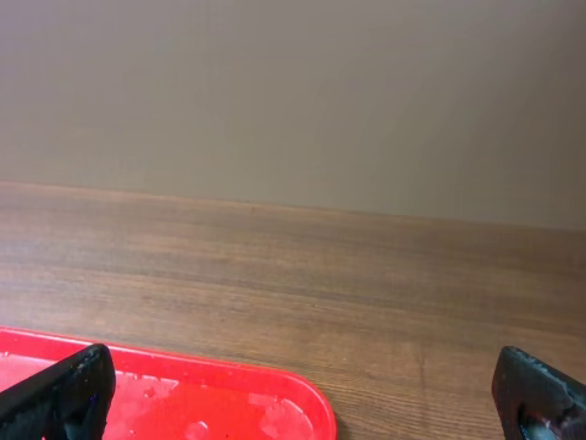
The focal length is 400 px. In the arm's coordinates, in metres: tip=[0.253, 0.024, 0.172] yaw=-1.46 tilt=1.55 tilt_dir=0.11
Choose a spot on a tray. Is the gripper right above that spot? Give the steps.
Tray: pixel (187, 397)
Spot straight below the gripper: below the image
Offset right in the image ~ -0.080 m
Offset up in the image ~ 0.140 m
Image right, in the arm's axes = (cos(yaw), sin(yaw)) = (cos(-1.46), sin(-1.46)) = (0.111, -0.994)
Image up, in the arm's axes = (-sin(yaw), cos(yaw)) = (0.994, 0.111)
Move = offset right * image right + offset up * image up = -0.080 * (0.111, -0.994) + 0.140 * (0.994, 0.111) = (0.130, 0.095) m
New position = tip + move = (0.253, 0.024) + (0.130, 0.095) = (0.383, 0.119) m
Length of the move = sqrt(0.130**2 + 0.095**2) = 0.161 m
Lined up (within 0.02 m)? 0.161 >= 0.02, so no
